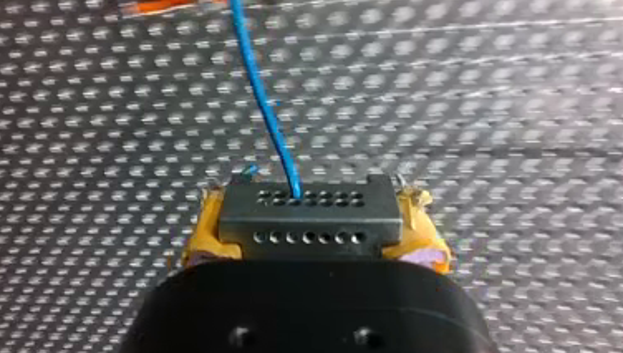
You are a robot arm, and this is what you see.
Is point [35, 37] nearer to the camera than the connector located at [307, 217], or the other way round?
The connector located at [307, 217].
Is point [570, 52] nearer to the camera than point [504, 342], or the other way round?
Point [570, 52].
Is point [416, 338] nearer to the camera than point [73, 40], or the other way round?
Point [416, 338].
